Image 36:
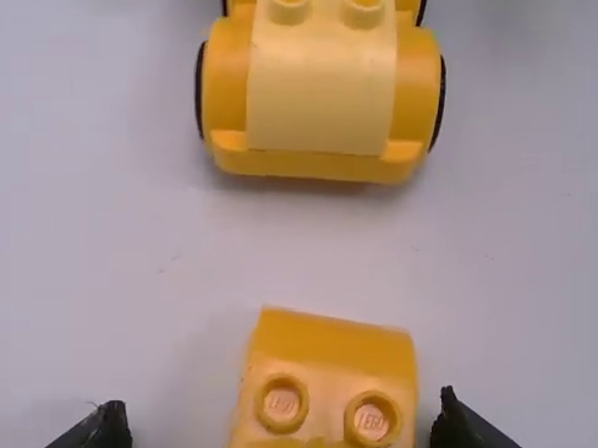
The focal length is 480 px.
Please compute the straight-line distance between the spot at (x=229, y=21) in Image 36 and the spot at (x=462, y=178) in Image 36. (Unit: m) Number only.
0.075
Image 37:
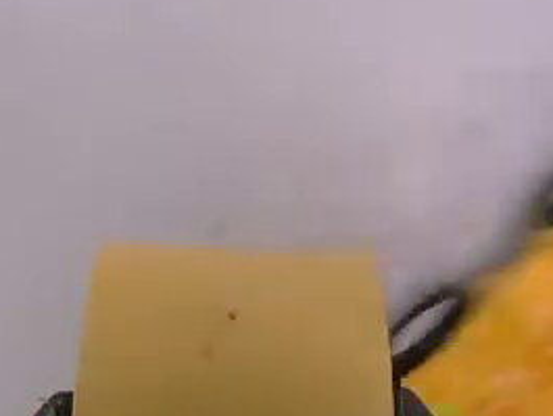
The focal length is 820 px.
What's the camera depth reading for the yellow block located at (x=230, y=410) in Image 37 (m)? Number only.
0.083
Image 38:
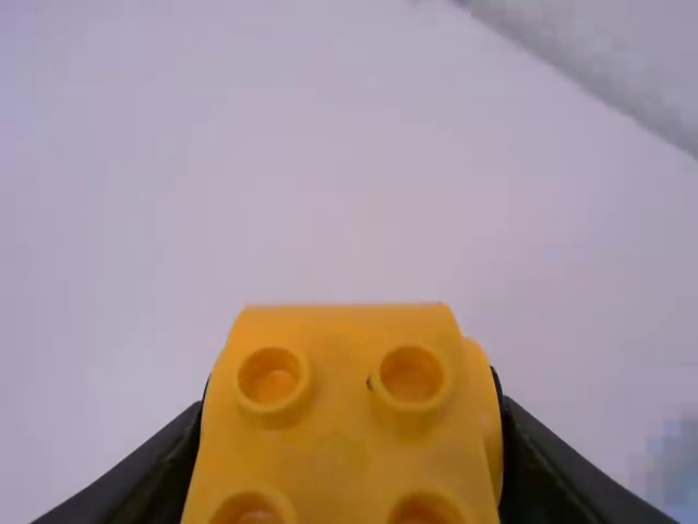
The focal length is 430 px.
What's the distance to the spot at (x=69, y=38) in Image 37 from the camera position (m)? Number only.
0.186
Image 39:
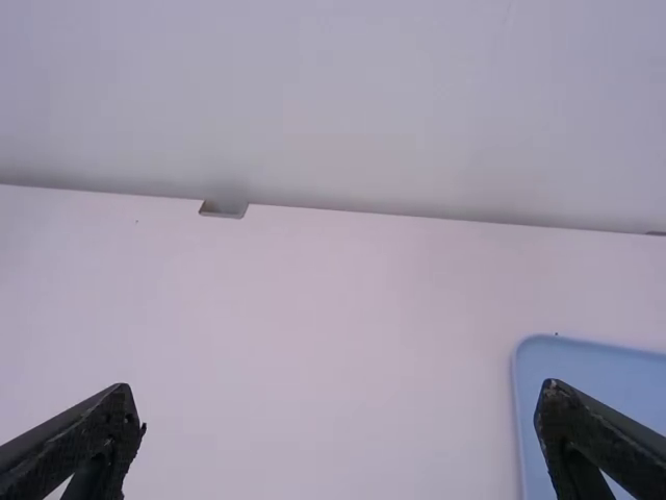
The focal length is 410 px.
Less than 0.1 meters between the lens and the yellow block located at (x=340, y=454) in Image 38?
yes
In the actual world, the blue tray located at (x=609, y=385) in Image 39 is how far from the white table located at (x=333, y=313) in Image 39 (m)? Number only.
0.274
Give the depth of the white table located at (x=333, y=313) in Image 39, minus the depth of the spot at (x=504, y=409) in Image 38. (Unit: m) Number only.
0.360
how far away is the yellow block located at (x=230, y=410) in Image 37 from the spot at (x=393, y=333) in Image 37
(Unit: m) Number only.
0.111
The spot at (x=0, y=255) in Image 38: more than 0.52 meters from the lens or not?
no
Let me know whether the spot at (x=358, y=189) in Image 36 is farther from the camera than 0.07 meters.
yes
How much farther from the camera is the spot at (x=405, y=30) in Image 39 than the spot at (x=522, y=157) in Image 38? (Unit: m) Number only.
0.096
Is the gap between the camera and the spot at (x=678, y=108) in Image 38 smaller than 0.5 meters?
yes
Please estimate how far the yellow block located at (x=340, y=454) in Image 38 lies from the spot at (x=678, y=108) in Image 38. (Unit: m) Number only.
0.406
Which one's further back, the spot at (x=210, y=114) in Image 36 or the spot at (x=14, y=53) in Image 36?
spot at (x=14, y=53) in Image 36
